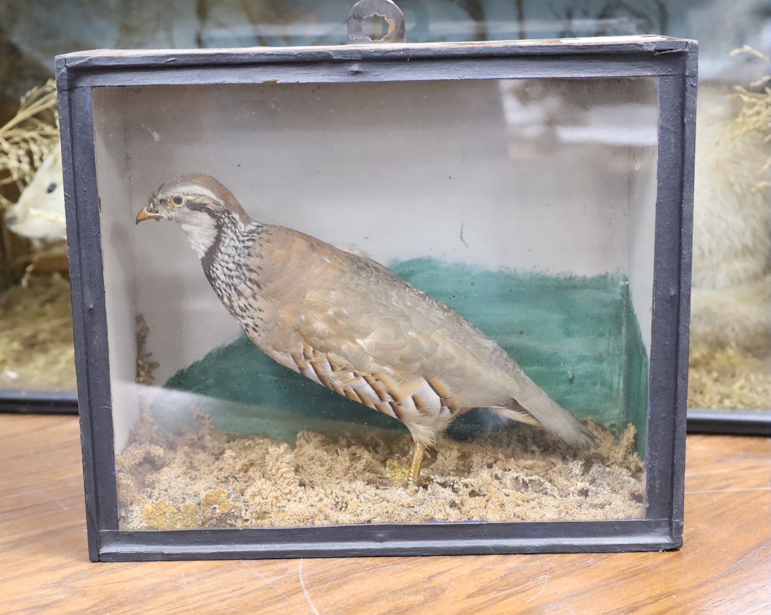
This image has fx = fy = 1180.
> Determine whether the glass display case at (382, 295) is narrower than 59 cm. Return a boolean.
True
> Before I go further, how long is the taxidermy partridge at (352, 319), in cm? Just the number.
33.4
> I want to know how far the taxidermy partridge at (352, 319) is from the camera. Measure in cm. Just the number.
77.2
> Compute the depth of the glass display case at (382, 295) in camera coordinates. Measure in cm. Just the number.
78.0
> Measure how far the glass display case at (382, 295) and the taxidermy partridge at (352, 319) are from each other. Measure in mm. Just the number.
26
